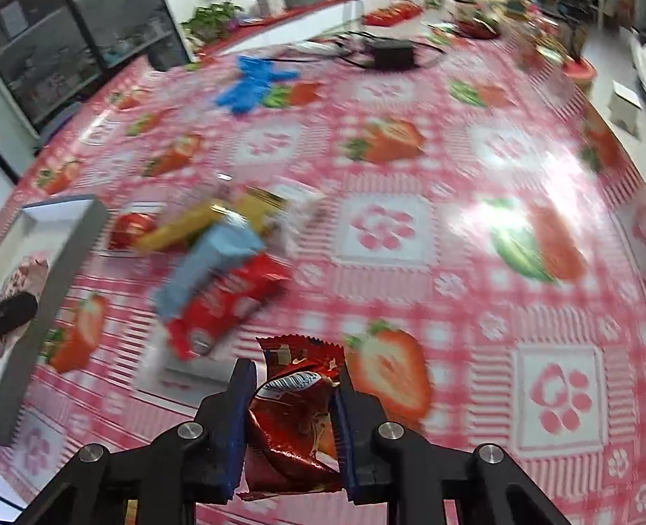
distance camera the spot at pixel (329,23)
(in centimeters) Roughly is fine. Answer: Estimated at 206 centimeters.
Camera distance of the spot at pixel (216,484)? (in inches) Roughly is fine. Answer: It's about 2 inches away.
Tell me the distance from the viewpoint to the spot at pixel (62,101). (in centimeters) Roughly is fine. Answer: I'd say 106 centimeters.
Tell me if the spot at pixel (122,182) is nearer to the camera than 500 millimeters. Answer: yes
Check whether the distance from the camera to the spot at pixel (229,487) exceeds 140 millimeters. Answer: no
